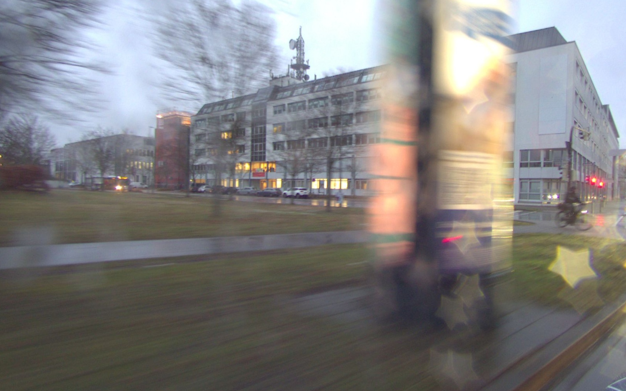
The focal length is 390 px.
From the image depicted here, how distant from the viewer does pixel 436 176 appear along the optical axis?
13.1 ft

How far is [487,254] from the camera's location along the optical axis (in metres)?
7.58

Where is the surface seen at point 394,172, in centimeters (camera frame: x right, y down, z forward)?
(90, -24, 425)

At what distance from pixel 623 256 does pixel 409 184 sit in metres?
6.79

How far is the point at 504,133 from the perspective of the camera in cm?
5001

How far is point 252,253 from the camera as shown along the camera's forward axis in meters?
7.58

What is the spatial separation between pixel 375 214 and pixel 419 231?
524 millimetres

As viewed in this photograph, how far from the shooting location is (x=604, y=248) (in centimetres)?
904

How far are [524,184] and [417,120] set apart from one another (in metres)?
51.7

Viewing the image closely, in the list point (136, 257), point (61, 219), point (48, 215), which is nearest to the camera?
point (136, 257)

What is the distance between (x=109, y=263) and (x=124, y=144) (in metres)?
56.9

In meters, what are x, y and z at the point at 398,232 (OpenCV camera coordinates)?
(0.93, 0.39, 4.23)

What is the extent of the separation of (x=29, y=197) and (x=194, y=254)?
25888 millimetres

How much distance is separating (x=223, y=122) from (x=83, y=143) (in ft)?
202

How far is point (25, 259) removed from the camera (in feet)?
20.5

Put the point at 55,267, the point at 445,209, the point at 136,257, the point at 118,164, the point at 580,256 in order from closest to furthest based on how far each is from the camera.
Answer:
the point at 445,209, the point at 55,267, the point at 136,257, the point at 580,256, the point at 118,164

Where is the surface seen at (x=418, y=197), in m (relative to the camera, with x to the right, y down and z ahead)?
(1.10, 0.02, 4.06)

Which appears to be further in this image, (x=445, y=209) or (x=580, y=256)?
(x=580, y=256)

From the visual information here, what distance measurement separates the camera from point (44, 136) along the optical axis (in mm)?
59254

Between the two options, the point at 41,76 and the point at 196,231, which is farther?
the point at 196,231

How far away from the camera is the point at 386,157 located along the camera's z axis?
14.3 feet

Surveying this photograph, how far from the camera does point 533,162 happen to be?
2069 inches

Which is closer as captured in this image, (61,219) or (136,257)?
(136,257)
